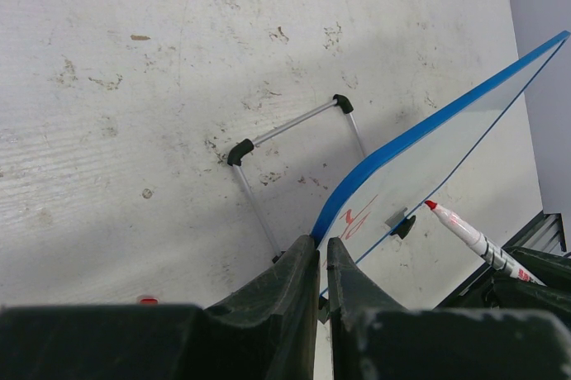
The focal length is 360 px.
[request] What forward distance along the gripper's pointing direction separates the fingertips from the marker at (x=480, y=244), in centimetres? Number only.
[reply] 1.9
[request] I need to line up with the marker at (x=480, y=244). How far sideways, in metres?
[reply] right by 0.080
